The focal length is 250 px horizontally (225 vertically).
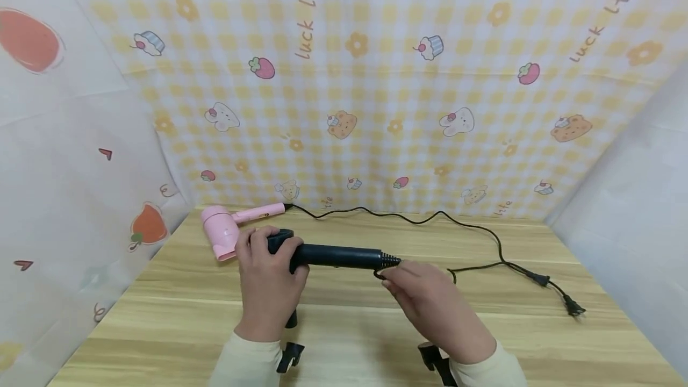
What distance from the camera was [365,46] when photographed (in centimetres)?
43.6

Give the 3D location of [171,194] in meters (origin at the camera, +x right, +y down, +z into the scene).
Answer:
(-0.437, 0.004, 0.619)

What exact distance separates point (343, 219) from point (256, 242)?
36.3 cm

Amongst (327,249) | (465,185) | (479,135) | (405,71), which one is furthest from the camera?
(465,185)

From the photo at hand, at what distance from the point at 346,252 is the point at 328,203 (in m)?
0.350

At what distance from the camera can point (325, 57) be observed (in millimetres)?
449

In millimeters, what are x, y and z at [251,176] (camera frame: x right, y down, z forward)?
(-250, -47, 651)

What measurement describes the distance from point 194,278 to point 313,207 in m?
0.328

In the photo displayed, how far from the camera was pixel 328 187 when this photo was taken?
66.9 cm

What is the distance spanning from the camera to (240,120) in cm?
53.9

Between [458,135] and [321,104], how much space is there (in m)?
0.307

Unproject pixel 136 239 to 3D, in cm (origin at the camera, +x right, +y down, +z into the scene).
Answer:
(-43.4, 10.5, 51.5)

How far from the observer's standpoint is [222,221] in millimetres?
575

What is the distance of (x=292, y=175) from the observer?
2.103ft

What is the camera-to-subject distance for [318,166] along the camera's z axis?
0.623 metres

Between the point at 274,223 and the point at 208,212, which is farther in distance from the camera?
the point at 274,223

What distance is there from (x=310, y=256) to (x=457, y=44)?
46.9 centimetres

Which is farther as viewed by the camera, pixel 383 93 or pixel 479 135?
pixel 479 135

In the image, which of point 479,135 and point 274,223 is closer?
point 479,135

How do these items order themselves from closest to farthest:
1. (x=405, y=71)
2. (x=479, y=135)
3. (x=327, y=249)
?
(x=327, y=249) < (x=405, y=71) < (x=479, y=135)

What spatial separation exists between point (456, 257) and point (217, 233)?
54.6 cm

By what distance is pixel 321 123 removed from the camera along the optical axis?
0.540 m

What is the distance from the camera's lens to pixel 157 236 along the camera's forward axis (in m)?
0.577
